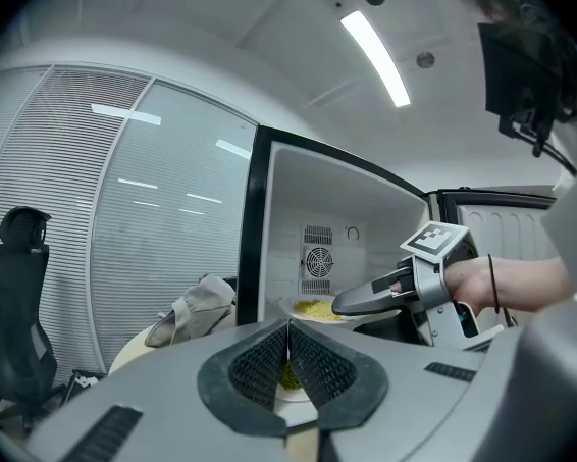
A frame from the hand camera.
What depth does the camera see the spot at (293, 98) at? [m] Number only. -> 1.807
Checking: how far is the spot at (323, 104) from my camera right now? [m] Number only. -> 2.069
Give the depth of the spot at (266, 186) relative to the camera. [m] Number only. -> 0.169
Where along the depth axis is the spot at (248, 309), counting from the camera? [m] Number only. -> 0.145
Which has the larger depth value, the spot at (154, 304) or the spot at (397, 334)? -> spot at (154, 304)
